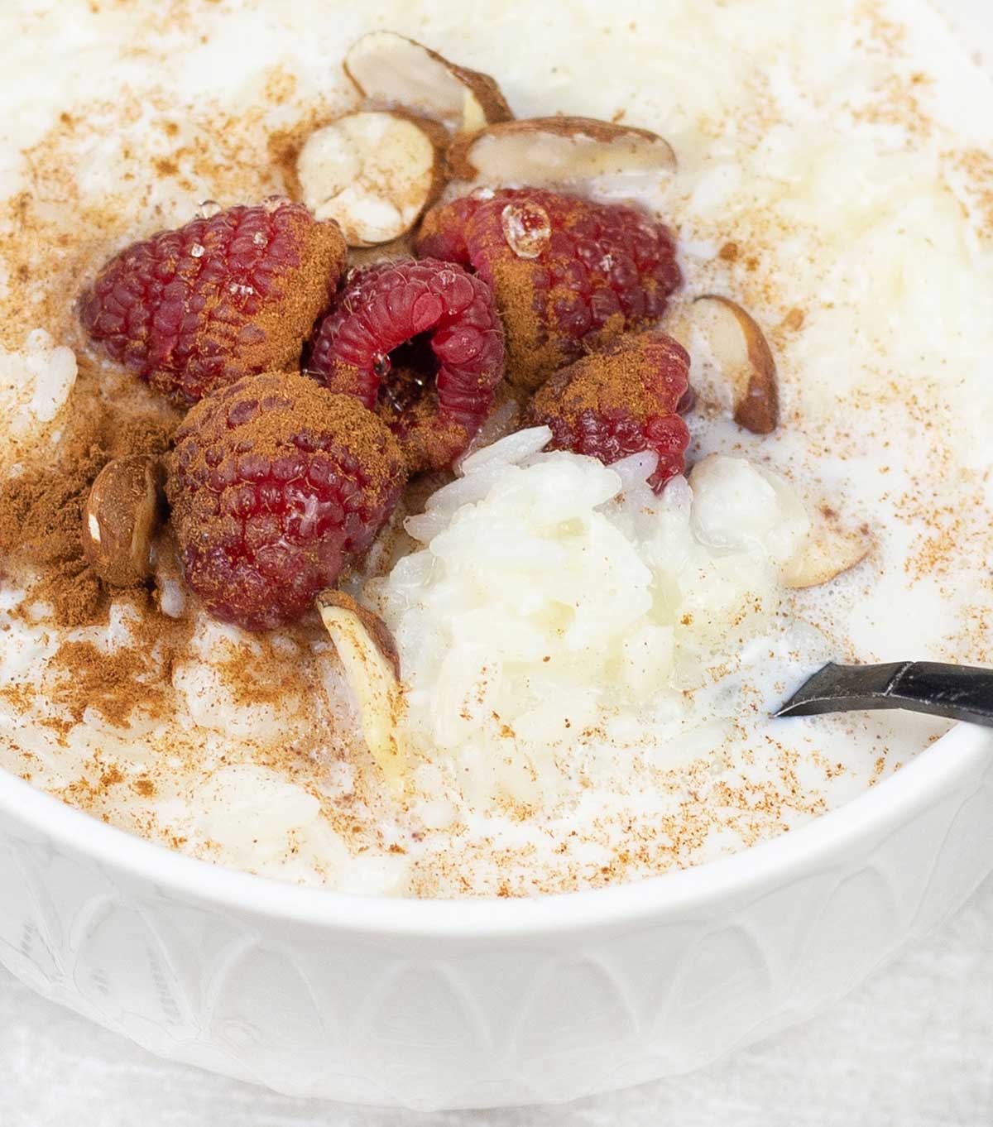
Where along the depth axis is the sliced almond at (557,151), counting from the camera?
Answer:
It's roughly 195 millimeters from the lens.
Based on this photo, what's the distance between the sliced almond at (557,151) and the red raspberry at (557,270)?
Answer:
Around 19 millimeters.
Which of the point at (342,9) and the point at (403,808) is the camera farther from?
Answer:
It would be the point at (342,9).
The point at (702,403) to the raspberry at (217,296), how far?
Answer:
The distance is about 43 millimeters.
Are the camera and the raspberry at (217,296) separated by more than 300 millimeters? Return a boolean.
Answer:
false
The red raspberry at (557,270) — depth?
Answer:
That's 182 millimeters.
